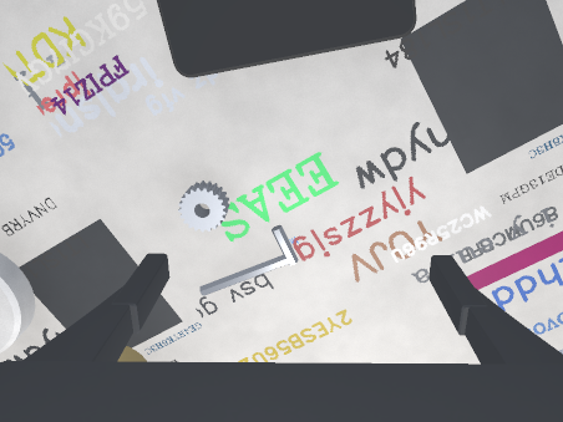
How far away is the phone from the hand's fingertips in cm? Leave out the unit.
16.2
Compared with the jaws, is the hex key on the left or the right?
left
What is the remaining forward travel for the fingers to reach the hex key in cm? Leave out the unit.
13.1
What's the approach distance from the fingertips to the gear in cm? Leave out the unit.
12.8
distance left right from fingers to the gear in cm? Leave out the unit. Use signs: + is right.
-6.8
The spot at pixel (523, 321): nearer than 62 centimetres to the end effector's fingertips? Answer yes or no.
yes
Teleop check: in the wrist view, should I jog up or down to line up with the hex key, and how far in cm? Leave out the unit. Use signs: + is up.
-7.5
